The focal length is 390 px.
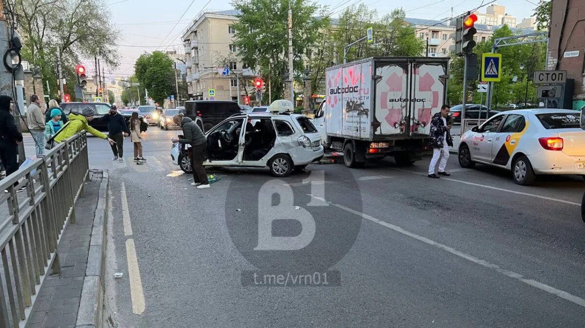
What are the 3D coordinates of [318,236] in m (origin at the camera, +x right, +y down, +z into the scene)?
(0.37, 1.03, 5.57)

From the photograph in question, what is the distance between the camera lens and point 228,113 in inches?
931

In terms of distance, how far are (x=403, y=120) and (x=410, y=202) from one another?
3.89 metres

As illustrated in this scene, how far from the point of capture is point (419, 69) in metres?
10.6

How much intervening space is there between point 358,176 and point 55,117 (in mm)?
7872

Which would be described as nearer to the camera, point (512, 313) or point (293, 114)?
point (512, 313)

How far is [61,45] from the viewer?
124 feet

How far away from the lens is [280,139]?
1005cm

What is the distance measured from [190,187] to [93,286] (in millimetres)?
5505

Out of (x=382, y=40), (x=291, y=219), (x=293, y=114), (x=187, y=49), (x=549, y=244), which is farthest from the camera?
(x=187, y=49)

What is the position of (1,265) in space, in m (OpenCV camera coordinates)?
(-2.20, 0.77, 2.97)

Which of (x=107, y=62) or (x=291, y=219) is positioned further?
(x=107, y=62)

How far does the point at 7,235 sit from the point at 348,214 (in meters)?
4.96

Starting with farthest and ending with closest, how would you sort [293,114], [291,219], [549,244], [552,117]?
1. [293,114]
2. [552,117]
3. [291,219]
4. [549,244]

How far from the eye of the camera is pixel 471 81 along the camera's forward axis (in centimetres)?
5109

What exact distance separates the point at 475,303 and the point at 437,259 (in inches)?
41.4

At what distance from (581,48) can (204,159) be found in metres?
14.1

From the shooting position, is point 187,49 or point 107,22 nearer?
point 107,22

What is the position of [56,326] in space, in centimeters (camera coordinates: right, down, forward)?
(-177, 122, 294)

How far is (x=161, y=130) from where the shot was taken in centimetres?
2872

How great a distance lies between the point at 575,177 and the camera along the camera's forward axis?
9.42 m

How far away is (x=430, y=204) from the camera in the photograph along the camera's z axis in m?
7.20

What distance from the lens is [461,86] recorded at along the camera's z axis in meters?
49.2
